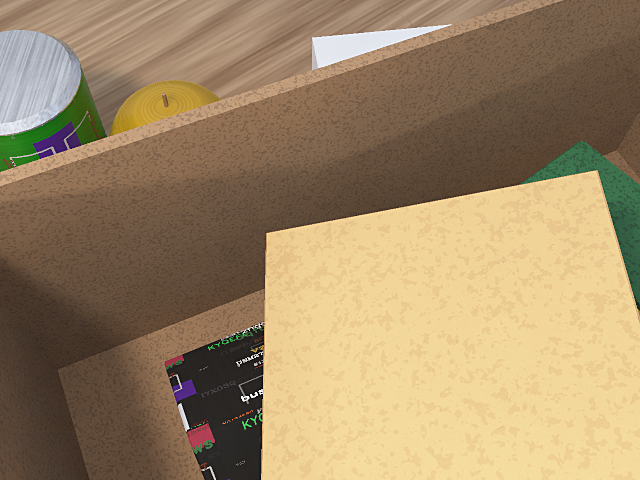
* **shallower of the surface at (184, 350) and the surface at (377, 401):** the surface at (377, 401)
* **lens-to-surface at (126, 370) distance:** 41.8 cm
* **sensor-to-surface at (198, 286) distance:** 40.9 cm
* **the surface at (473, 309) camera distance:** 28.0 cm
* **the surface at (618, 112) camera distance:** 45.7 cm
